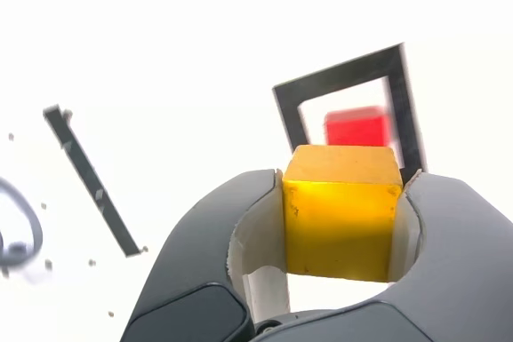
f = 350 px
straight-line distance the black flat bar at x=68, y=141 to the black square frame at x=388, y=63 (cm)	26.8
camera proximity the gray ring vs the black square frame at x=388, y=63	black square frame
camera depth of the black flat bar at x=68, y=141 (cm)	29.6
